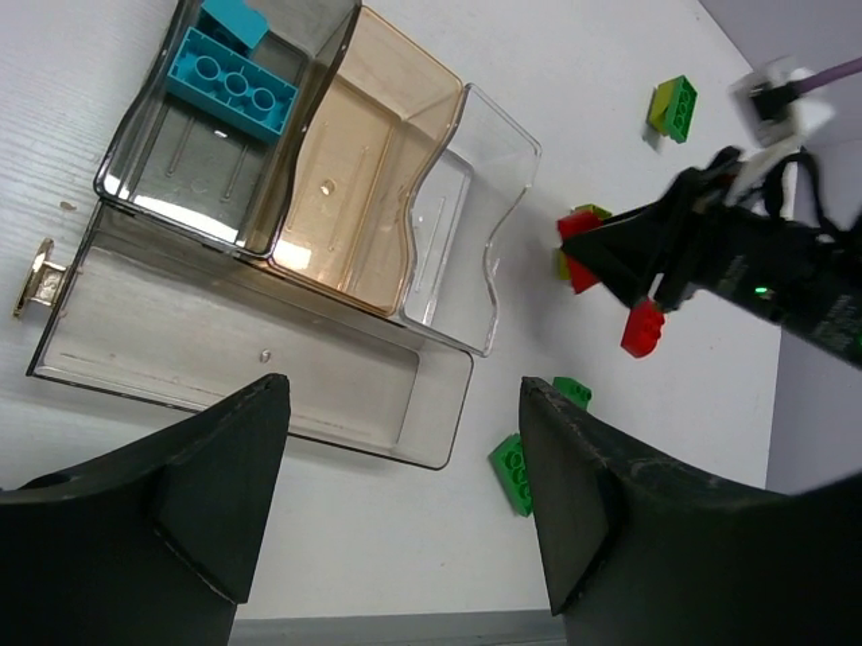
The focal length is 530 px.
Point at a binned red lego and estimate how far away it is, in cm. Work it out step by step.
Pixel: (641, 335)
Opposite edges: (626, 324), (661, 334)
Span in pixels = sqrt((661 - 626)^2 + (334 - 324)^2) = 36 px
Actual span ≈ 3.7 cm
Distance = focal length * actual span / span in pixels = 530 * 3.7 / 36 = 54.5 cm
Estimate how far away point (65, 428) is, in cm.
26.8
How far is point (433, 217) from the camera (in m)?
0.401
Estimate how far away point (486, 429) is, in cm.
43.1
